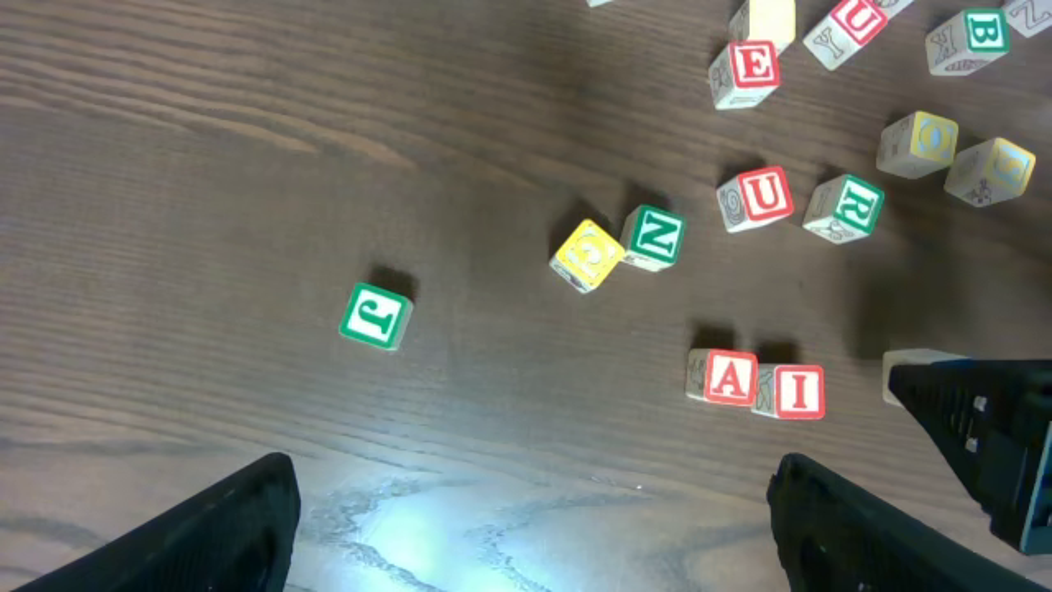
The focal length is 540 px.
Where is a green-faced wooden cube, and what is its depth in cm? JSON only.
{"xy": [378, 313], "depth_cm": 29.0}
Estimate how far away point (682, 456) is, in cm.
33.0
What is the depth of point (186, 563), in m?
0.07
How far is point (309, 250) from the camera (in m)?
0.32
